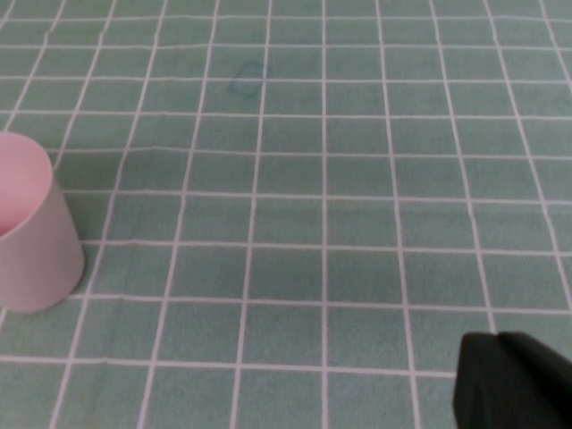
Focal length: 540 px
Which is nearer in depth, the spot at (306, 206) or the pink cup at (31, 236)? The pink cup at (31, 236), it seems.
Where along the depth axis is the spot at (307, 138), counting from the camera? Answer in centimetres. Somewhere near 40.5 centimetres.
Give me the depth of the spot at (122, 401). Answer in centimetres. About 29.4 centimetres from the camera.
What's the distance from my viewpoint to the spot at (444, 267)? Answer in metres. About 0.341 metres from the camera.
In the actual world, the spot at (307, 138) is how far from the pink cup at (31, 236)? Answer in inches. I get 8.3 inches.
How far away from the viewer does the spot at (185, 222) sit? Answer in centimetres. About 36.1 centimetres.
